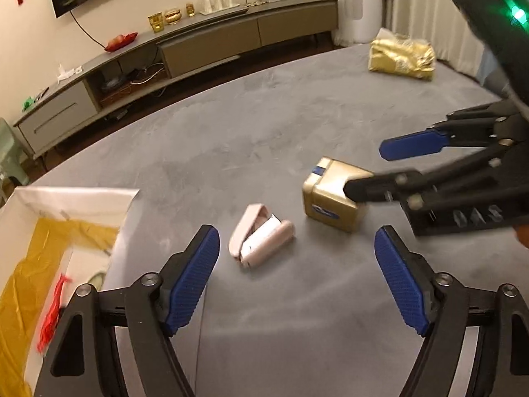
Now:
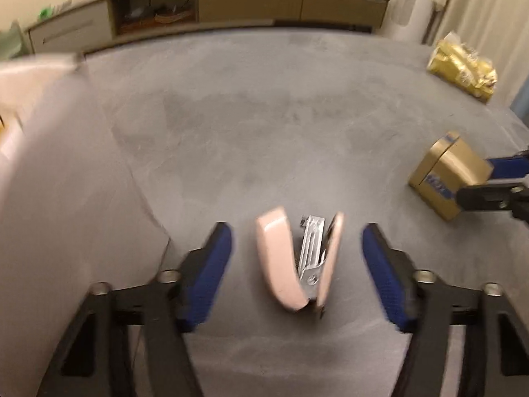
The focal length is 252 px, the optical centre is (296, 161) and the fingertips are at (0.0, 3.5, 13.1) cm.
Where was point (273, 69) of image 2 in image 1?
[235, 119]
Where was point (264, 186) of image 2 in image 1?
[242, 212]
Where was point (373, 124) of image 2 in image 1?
[318, 142]
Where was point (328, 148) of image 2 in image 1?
[283, 172]
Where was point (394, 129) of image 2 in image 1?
[335, 140]
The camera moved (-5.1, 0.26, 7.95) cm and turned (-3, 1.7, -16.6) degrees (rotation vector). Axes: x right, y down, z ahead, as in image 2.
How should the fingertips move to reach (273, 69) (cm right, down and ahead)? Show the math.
Same point in image 1: (235, 119)
Lens distortion: small
Without the rotation = (235, 119) rotated by (3, -1.7, 16.6) degrees = (243, 88)
Disparity in x = 243 - 273 = -30 px
Pixels from centre = 243 - 296 = -53 px
Depth = (focal length * move right - pixels from centre * move ahead) / disparity = (252 * (-5.1) - (-53) * 7.95) / (-30) = (-1285.2 - (-421.35)) / (-30) = -863.85 / (-30) = 28.8 cm
Right of the camera ~ -2.8 cm
Down from the camera ~ -11.1 cm
Offset = (right, down, depth) - fingertips = (-2.8, -11.1, 28.8) - (0.0, 3.5, 13.1) = (-2.8, -14.6, 15.7) cm
Would closing now pinch that exact spot? no
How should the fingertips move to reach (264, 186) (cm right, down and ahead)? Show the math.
Same point in image 1: (242, 212)
Lens distortion: small
Without the rotation = (242, 212) rotated by (3, -1.7, 16.6) degrees = (224, 180)
Disparity in x = 224 - 264 = -40 px
Pixels from centre = 224 - 296 = -72 px
Depth = (focal length * move right - pixels from centre * move ahead) / disparity = (252 * (-5.1) - (-72) * 7.95) / (-40) = (-1285.2 - (-572.4)) / (-40) = -712.8 / (-40) = 17.8 cm
Right of the camera = (x - centre x) * depth / focal length = (264 - 296) * 17.8 / 252 = -2.3 cm
Down from the camera = (y - centre y) * depth / focal length = (186 - 161) * 17.8 / 252 = 1.8 cm
Offset = (right, down, depth) - fingertips = (-2.3, 1.8, 17.8) - (0.0, 3.5, 13.1) = (-2.3, -1.7, 4.7) cm
Would closing now pinch that exact spot? no
